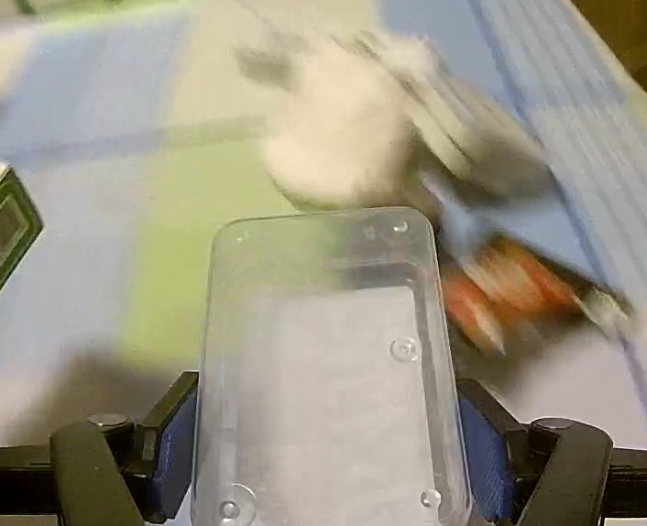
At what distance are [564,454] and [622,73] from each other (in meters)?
0.41

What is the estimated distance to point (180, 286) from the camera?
1.083 ft

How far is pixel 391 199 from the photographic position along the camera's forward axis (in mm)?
350

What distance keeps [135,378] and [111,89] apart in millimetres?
256

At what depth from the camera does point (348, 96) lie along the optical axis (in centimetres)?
35.0

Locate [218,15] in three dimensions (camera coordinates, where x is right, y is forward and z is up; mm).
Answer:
(-85, 526, 200)

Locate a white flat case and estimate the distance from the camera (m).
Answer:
(478, 135), 0.310 m

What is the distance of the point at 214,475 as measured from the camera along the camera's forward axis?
4.88 inches

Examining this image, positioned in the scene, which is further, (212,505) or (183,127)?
(183,127)

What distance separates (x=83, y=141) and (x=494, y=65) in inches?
10.96

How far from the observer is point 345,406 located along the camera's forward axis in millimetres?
131

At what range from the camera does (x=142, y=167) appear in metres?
0.40

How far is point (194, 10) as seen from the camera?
1.760 feet

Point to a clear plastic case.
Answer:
(327, 382)

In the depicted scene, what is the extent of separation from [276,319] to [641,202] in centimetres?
26.6

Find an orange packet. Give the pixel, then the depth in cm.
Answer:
(506,295), 25.3 cm

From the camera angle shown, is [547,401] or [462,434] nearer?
[462,434]

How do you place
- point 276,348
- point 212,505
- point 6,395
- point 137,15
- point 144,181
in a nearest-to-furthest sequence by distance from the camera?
point 212,505 → point 276,348 → point 6,395 → point 144,181 → point 137,15

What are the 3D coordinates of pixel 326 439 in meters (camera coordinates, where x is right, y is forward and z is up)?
(0.001, 0.127, -0.033)

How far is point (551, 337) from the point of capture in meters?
0.28
